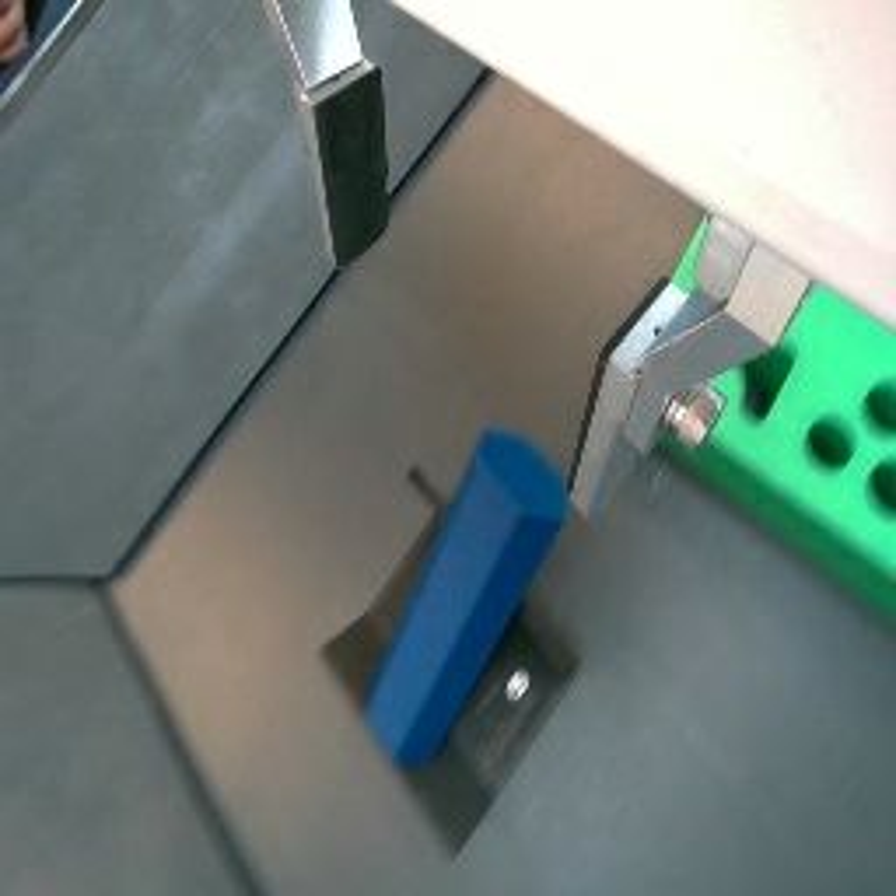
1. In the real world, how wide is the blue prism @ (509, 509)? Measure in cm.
4.9
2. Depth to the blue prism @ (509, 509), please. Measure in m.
0.237
